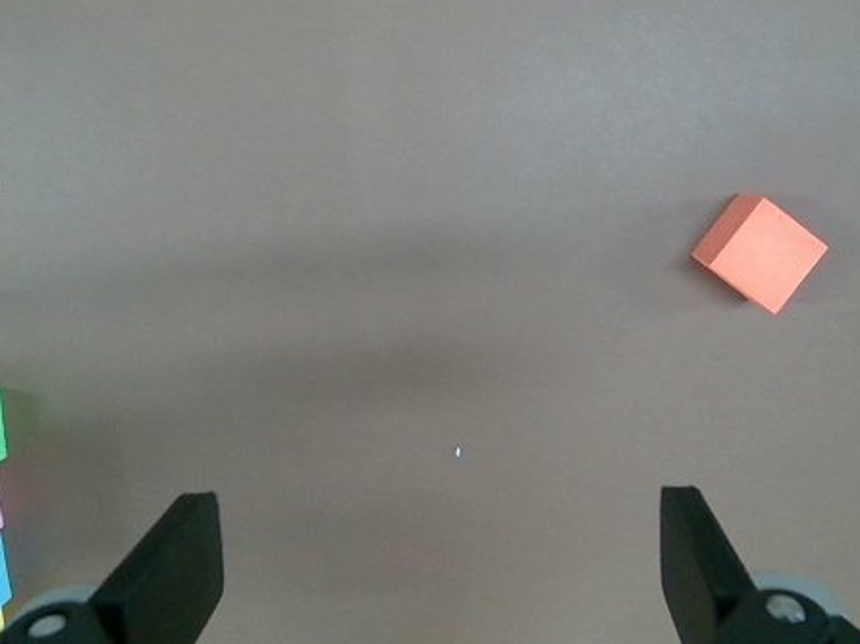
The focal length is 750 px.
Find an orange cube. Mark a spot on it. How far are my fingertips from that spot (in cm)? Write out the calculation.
Where the fingertips would meet: pixel (441, 502), depth: about 16.4 cm
Orange cube: pixel (758, 247), depth: about 52.9 cm
Ahead = object depth - fingertip depth = 52.9 - 16.4 = 36.5 cm
Right of the fingertips: about 20.1 cm
Down from the fingertips: about -4.8 cm
Straight-line distance = sqrt(ahead^2 + right^2 + down^2) = sqrt(36.5^2 + 20.1^2 + (-4.8)^2) = 41.9 cm
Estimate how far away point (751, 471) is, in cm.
60.2
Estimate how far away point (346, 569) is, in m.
0.620
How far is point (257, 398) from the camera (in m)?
0.609
